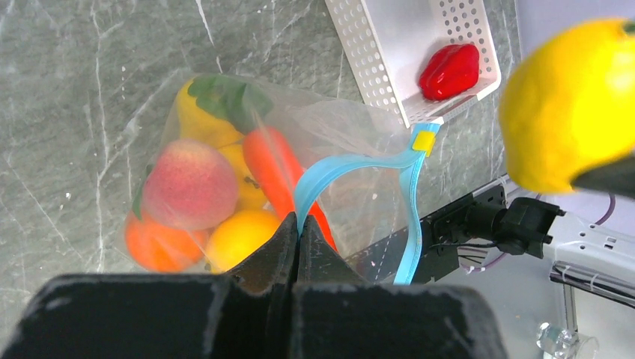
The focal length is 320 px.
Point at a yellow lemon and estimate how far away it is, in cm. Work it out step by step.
Pixel: (567, 100)
Opposite edges: (566, 31), (566, 191)
Size in pixels = 191 − 31 = 160 px
True size ≈ 8.4 cm
Distance = focal length × true size / size in pixels = 320 × 8.4 / 160 = 16.8 cm
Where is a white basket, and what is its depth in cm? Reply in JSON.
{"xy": [393, 33], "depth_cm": 49.6}
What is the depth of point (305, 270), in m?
0.08
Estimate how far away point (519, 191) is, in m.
0.68
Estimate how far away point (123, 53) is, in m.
0.34
